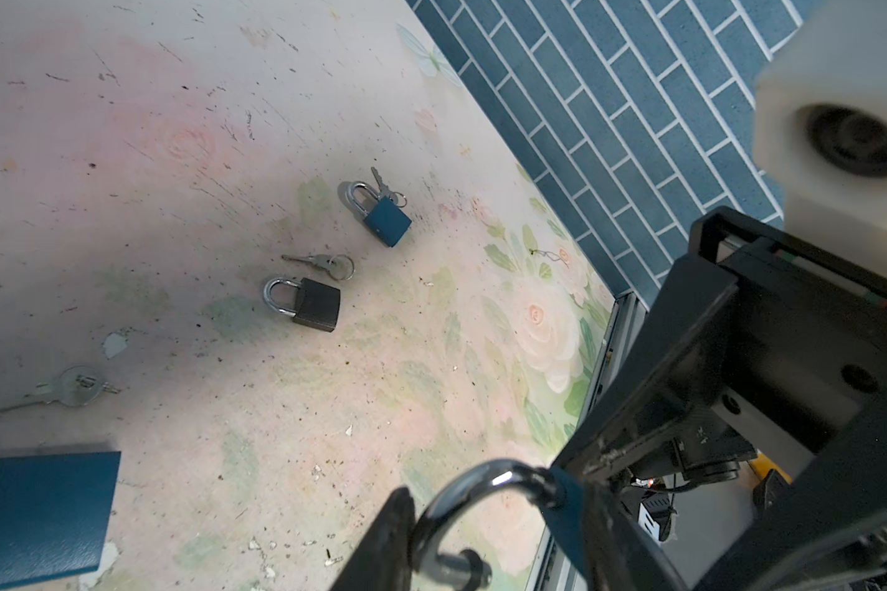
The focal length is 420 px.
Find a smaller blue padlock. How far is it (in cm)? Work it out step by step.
Position in the image: (386, 220)
Opposite edges: (356, 182), (406, 231)
Size in the image = √((406 - 356)² + (231 - 182)²) = 70 px
Physical size ≈ 6.5 cm
Distance = focal length · physical size / size in the image = 420 · 6.5 / 70 = 39.0 cm
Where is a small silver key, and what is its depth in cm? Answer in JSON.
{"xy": [79, 384], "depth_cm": 20.3}
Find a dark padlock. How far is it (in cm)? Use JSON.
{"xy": [316, 306], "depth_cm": 30.0}
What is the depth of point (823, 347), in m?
0.11
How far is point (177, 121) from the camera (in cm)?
29.9
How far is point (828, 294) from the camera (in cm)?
10.9
